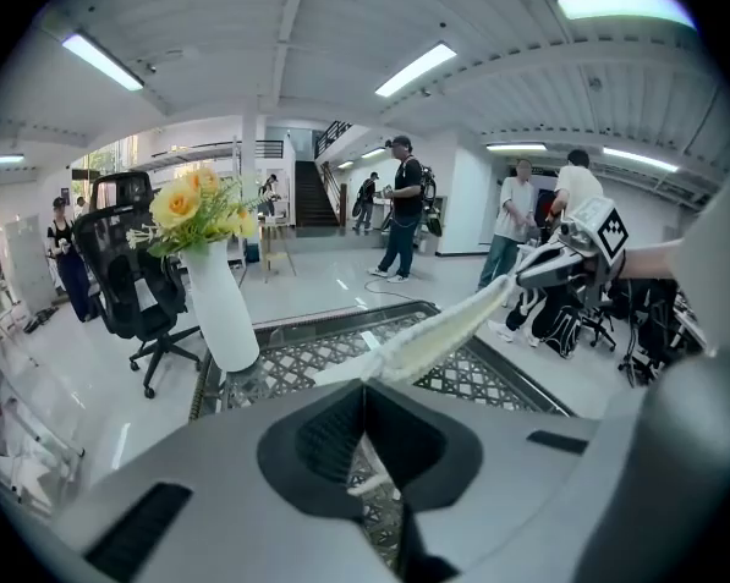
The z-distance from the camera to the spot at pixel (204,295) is 22.6 cm.
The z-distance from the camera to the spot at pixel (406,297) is 212.1 cm.
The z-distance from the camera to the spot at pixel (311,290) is 213.6 cm.
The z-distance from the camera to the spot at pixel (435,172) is 349.9 cm.
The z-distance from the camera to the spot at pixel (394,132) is 325.7 cm.
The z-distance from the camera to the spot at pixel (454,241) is 396.9 cm.
